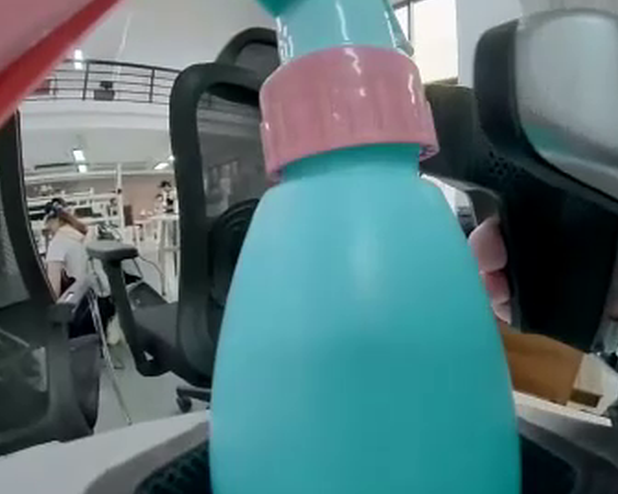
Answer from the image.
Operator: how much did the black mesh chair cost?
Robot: can't tell from the photo
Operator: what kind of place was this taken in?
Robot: it looks like an indoor workspace, maybe an office or lab, with a railing up above in the background.
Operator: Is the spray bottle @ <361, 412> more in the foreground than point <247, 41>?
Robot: Yep.
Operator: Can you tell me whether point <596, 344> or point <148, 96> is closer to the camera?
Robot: Point <596, 344>.
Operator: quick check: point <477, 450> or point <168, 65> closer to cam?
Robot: Point <477, 450>.
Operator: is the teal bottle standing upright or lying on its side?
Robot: it's standing upright.
